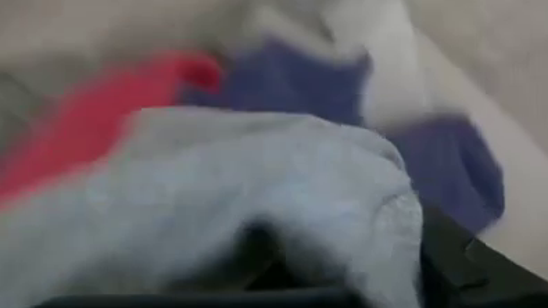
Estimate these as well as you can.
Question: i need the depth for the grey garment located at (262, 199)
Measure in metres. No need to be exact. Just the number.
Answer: 0.08

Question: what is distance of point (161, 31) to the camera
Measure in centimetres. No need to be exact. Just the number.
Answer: 27

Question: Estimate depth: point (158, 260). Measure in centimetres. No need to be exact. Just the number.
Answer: 8

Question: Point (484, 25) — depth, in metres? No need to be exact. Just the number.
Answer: 0.22

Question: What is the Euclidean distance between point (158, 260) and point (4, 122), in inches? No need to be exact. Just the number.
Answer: 8

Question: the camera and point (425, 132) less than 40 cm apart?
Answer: yes

